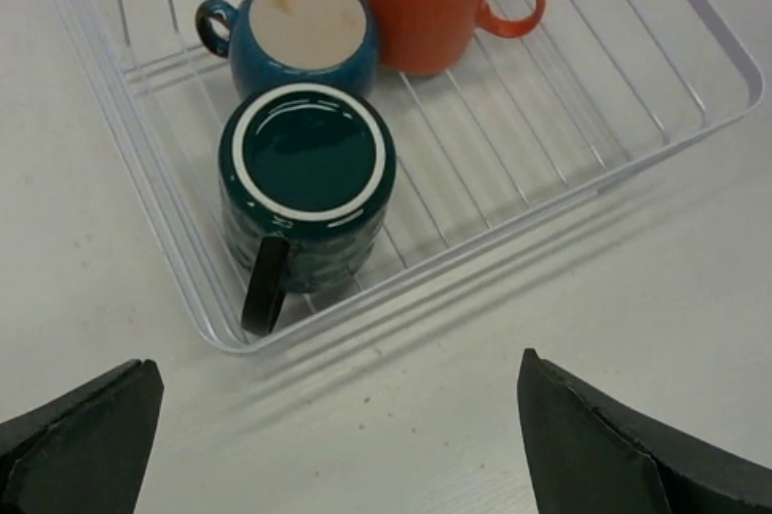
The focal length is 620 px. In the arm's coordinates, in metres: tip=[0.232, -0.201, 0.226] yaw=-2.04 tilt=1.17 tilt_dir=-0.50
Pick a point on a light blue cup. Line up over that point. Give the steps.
Light blue cup: at (302, 26)
Spot straight below the gripper: (316, 460)
Error right in the picture: about -0.014 m
Error up in the picture: about 0.211 m
Picture right, in the arm's axes = (cos(yaw), sin(yaw)) = (cos(-2.04), sin(-2.04)) = (-0.452, -0.892)
Picture up, in the arm's axes = (-sin(yaw), cos(yaw)) = (0.892, -0.452)
Move = error right * picture right + error up * picture up = -0.014 * (-0.452, -0.892) + 0.211 * (0.892, -0.452) = (0.195, -0.083) m
Goal = tip + move = (0.232, -0.201) + (0.195, -0.083) = (0.427, -0.284) m
Distance to move = sqrt(0.195^2 + (-0.083)^2) = 0.212 m
Lined up before moving (within 0.02 m)? 0.212 >= 0.02, so no
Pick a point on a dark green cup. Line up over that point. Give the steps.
Dark green cup: at (305, 149)
Spot straight below the gripper: (316, 460)
Error right in the picture: about -0.010 m
Error up in the picture: about 0.128 m
Picture right, in the arm's axes = (cos(yaw), sin(yaw)) = (cos(-2.04), sin(-2.04)) = (-0.452, -0.892)
Picture up, in the arm's axes = (-sin(yaw), cos(yaw)) = (0.892, -0.452)
Move = error right * picture right + error up * picture up = -0.010 * (-0.452, -0.892) + 0.128 * (0.892, -0.452) = (0.119, -0.049) m
Goal = tip + move = (0.232, -0.201) + (0.119, -0.049) = (0.351, -0.250) m
Distance to move = sqrt(0.119^2 + (-0.049)^2) = 0.129 m
Lined up before moving (within 0.02 m)? 0.129 >= 0.02, so no
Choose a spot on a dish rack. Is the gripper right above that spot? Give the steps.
Dish rack: at (632, 72)
Spot straight below the gripper: (316, 460)
Error right in the picture: about 0.220 m
Error up in the picture: about 0.270 m
Picture right, in the arm's axes = (cos(yaw), sin(yaw)) = (cos(-2.04), sin(-2.04)) = (-0.452, -0.892)
Picture up, in the arm's axes = (-sin(yaw), cos(yaw)) = (0.892, -0.452)
Move = error right * picture right + error up * picture up = 0.220 * (-0.452, -0.892) + 0.270 * (0.892, -0.452) = (0.141, -0.318) m
Goal = tip + move = (0.232, -0.201) + (0.141, -0.318) = (0.373, -0.519) m
Distance to move = sqrt(0.141^2 + (-0.318)^2) = 0.348 m
Lined up (within 0.02 m)? 0.348 >= 0.02, so no
